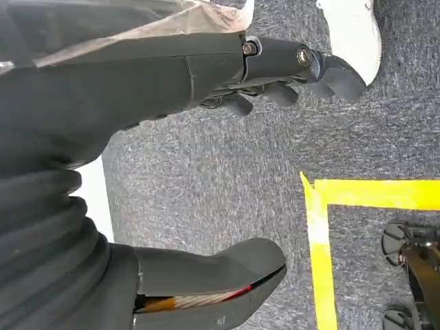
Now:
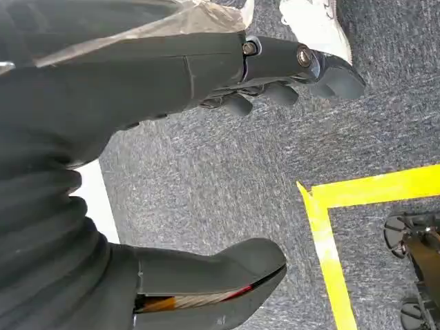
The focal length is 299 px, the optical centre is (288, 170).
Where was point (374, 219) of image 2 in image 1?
[373, 223]
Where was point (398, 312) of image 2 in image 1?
[381, 316]
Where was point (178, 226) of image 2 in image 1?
[170, 195]
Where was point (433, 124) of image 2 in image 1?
out of view
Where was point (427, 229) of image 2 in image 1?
[428, 244]
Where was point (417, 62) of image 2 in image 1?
out of view
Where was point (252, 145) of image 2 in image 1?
[260, 127]
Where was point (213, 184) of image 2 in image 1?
[212, 159]
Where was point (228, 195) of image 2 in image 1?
[226, 172]
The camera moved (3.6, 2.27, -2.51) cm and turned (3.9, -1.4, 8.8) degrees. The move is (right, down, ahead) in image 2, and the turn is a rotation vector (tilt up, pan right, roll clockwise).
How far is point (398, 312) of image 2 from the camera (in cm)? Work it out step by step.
Same point in image 1: (381, 316)
Lens distortion: small
Without the rotation = (381, 316) rotated by (-3.9, 1.4, -8.8) degrees = (416, 326)
Parallax in x = 416 − 398 = 18 px
Pixels from centre = 416 − 288 = 128 px
Depth = (focal length × move right − pixels from centre × move ahead) / parallax = (299 × 3.6 − 128 × (-2.51)) / 18 = (1076.4 − (-321.28)) / 18 = 1397.68 / 18 = 77.6 cm
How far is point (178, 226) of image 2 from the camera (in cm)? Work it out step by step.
Same point in image 1: (170, 195)
Lens distortion: small
Without the rotation = (170, 195) rotated by (-3.9, 1.4, -8.8) degrees = (184, 233)
Parallax in y = 233 − 226 = 7 px, too small to triangulate
Depth by eye ≈ 129.0 cm
